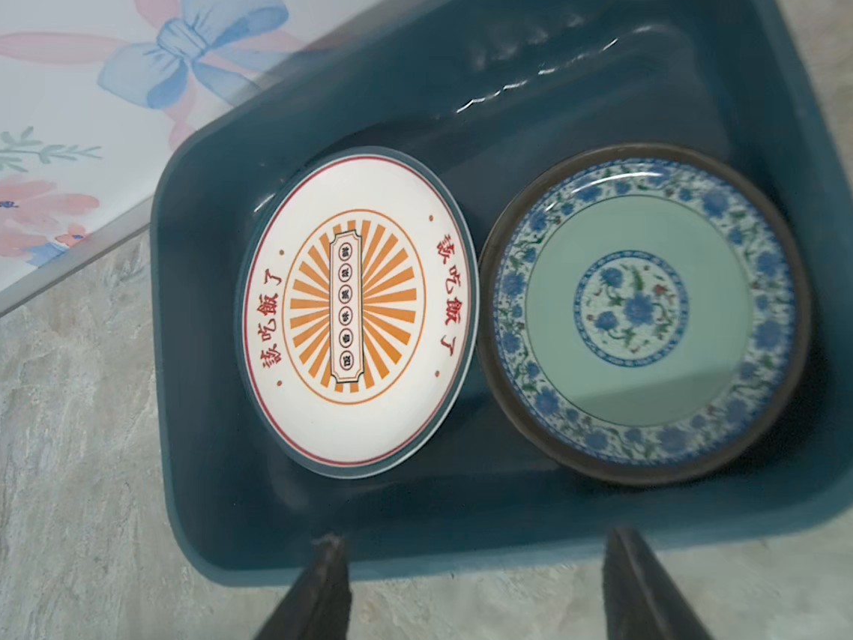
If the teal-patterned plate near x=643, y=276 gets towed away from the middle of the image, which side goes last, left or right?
left
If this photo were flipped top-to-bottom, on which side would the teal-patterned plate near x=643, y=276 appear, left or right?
right
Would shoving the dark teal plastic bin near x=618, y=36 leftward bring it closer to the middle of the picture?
yes
